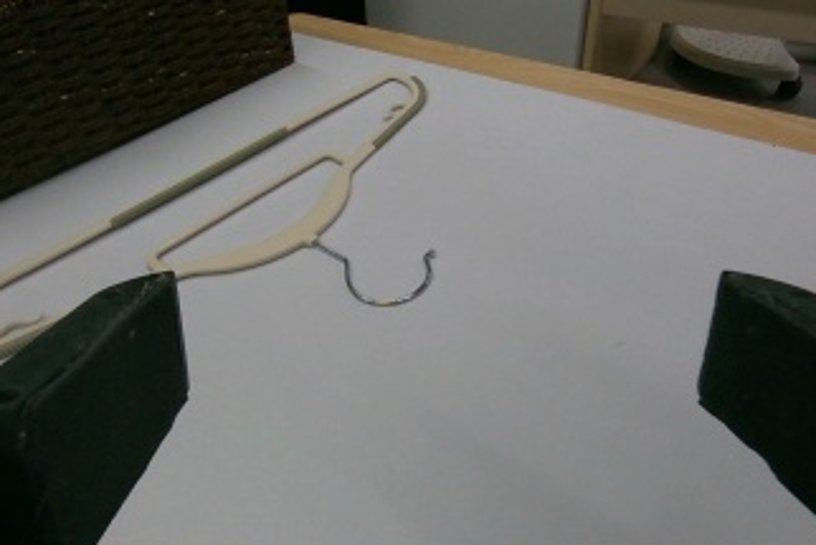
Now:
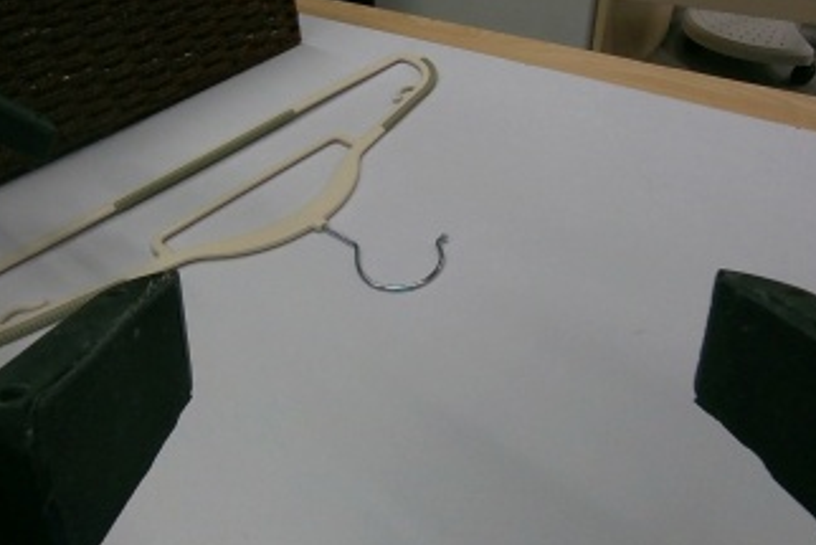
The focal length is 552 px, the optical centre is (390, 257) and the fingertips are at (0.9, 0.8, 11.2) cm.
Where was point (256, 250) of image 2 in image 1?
[250, 266]
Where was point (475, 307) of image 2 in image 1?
[462, 321]
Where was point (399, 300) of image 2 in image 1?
[389, 314]
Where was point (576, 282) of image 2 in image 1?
[562, 296]
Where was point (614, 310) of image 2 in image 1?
[601, 323]
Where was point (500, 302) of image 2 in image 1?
[487, 316]
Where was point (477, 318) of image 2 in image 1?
[465, 331]
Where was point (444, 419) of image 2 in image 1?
[434, 429]
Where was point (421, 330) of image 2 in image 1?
[410, 343]
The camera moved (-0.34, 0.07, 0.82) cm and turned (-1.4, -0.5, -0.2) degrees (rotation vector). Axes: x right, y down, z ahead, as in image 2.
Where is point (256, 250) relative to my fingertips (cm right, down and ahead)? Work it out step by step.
Same point in image 1: (250, 266)
Lens distortion: small
With the camera's turn undone = (250, 266) rotated by (1.4, 0.5, 0.2) degrees = (255, 252)
Shift in y = 252 − 250 = 2 px, too small to triangulate
Estimated depth ≈ 31.2 cm
Right of the camera = (x − centre x) × depth ÷ focal length = (256 − 390) × 31.2 ÷ 552 = -7.6 cm
Down from the camera = (y − centre y) × depth ÷ focal length = (250 − 257) × 31.2 ÷ 552 = -0.4 cm
Offset = (right, down, depth) − fingertips = (-7.6, -0.4, 31.2) − (0.9, 0.8, 11.2) = (-8.5, -1.2, 20.0) cm
Would closing now pinch that exact spot? no
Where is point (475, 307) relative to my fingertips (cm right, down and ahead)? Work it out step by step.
Same point in image 1: (462, 321)
Lens distortion: small
With the camera's turn undone = (462, 321) rotated by (1.4, 0.5, 0.2) degrees = (467, 308)
Shift in x = 467 − 475 = -8 px, too small to triangulate
Estimated depth ≈ 26.7 cm
Right of the camera = (x − centre x) × depth ÷ focal length = (475 − 390) × 26.7 ÷ 552 = 4.1 cm
Down from the camera = (y − centre y) × depth ÷ focal length = (307 − 257) × 26.7 ÷ 552 = 2.4 cm
Offset = (right, down, depth) − fingertips = (4.1, 2.4, 26.7) − (0.9, 0.8, 11.2) = (3.2, 1.6, 15.5) cm
Would closing now pinch that exact spot? no
